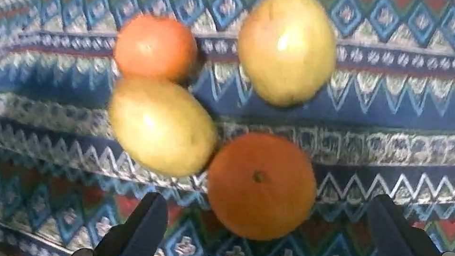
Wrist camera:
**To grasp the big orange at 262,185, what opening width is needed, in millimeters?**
About 64 mm, judging by the image.

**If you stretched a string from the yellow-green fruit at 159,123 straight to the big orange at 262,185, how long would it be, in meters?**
Looks like 0.071 m.

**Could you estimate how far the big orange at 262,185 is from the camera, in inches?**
The camera is 6.1 in from the big orange at 262,185.

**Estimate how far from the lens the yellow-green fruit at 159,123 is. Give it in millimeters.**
The yellow-green fruit at 159,123 sits about 167 mm away.

